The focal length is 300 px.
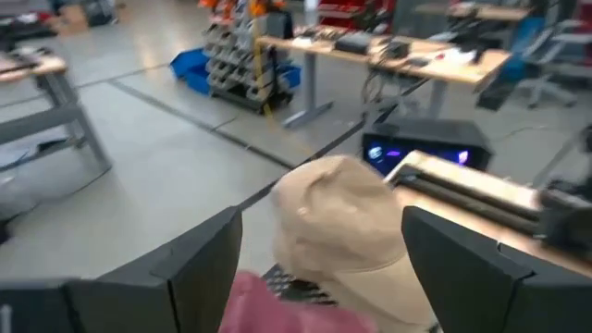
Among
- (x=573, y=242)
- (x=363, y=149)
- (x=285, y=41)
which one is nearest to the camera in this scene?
(x=573, y=242)

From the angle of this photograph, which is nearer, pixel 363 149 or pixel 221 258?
pixel 221 258

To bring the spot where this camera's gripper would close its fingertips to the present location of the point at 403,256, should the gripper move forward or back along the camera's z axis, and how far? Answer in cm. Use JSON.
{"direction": "forward", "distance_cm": 24.4}

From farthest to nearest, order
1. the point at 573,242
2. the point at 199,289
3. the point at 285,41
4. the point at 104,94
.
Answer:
the point at 104,94
the point at 285,41
the point at 573,242
the point at 199,289

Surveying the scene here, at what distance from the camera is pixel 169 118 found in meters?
3.090

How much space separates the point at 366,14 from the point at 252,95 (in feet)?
4.489

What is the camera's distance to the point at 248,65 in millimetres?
3015

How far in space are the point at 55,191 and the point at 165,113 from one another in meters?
1.350

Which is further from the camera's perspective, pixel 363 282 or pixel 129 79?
pixel 129 79

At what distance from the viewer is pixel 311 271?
1.248 ft

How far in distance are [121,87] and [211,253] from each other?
4541 millimetres

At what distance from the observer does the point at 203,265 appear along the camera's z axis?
0.072 meters

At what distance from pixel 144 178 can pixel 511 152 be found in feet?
9.501

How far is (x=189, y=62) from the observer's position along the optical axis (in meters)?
3.893

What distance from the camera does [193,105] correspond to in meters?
3.352

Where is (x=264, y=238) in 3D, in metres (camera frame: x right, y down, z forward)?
(-0.201, 0.401, 1.752)

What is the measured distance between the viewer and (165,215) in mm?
1926

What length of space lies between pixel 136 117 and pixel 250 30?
4.934ft

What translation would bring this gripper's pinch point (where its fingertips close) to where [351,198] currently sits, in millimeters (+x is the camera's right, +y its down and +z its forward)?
(61, 19, 292)

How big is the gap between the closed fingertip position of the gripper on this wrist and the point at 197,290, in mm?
53

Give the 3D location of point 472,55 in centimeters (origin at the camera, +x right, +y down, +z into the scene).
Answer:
(118.6, -77.6, 202.6)

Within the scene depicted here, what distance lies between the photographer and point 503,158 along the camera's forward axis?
233.4 cm

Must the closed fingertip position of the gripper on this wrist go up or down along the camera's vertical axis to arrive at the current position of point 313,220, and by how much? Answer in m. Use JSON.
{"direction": "down", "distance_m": 0.038}

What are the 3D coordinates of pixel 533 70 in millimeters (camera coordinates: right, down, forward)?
(2347, -989, 2961)

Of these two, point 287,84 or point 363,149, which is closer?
point 363,149

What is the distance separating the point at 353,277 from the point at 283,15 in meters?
2.660

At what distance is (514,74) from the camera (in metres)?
2.974
